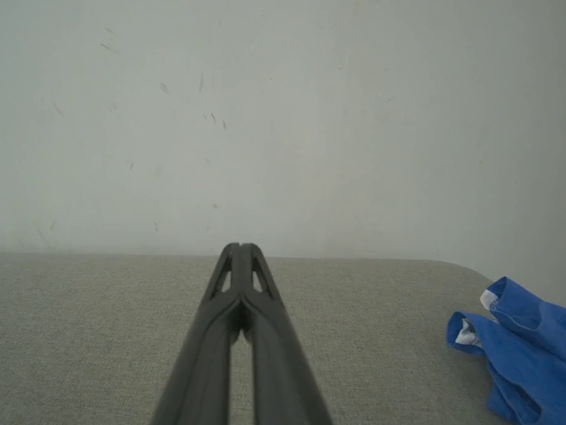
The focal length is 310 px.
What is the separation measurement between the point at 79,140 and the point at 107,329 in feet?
1.230

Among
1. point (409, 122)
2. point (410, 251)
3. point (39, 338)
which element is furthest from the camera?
point (410, 251)

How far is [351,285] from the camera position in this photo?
428 mm

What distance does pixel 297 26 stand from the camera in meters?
0.450

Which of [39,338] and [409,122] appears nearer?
[39,338]

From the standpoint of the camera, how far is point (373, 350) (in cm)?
31.7

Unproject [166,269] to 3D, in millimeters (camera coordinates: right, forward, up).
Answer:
(-173, 437, -84)

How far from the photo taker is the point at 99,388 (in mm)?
247

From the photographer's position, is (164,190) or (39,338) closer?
(39,338)

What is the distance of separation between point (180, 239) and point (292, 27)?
16.96 inches

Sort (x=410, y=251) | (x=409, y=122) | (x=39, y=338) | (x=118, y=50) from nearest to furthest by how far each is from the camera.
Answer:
(x=39, y=338) < (x=118, y=50) < (x=409, y=122) < (x=410, y=251)

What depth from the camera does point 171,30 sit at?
44.2 centimetres

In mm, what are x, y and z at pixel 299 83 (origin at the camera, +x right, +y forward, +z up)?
(24, 487, 202)

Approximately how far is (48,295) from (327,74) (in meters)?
0.504

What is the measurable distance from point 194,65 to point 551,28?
526mm

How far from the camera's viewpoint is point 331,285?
1.388ft

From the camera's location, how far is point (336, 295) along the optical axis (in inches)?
15.87

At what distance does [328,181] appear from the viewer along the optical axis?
1.856 feet

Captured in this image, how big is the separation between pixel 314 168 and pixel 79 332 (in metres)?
0.425

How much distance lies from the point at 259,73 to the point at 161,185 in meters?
0.268

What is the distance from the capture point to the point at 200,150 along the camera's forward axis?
531 millimetres

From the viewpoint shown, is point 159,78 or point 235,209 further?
point 235,209

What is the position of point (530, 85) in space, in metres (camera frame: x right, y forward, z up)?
(0.377, 0.502, 0.194)
